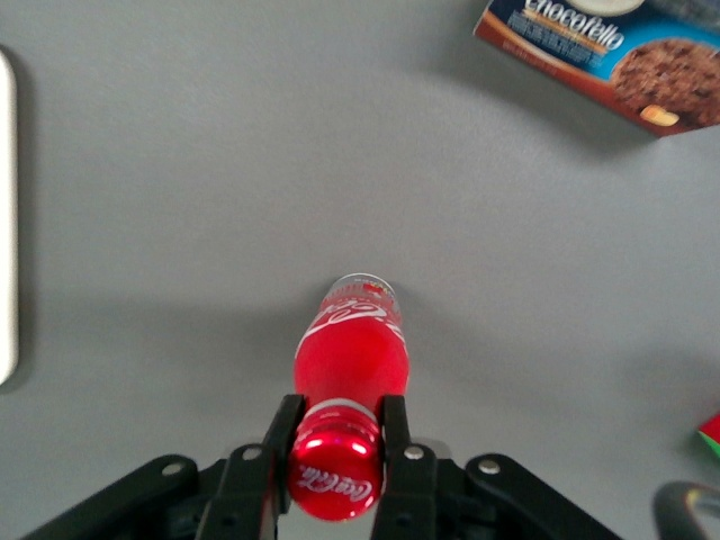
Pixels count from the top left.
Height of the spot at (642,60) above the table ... 6 cm
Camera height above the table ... 32 cm
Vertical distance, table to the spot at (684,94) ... 6 cm
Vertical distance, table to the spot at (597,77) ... 3 cm
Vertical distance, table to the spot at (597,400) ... 0 cm
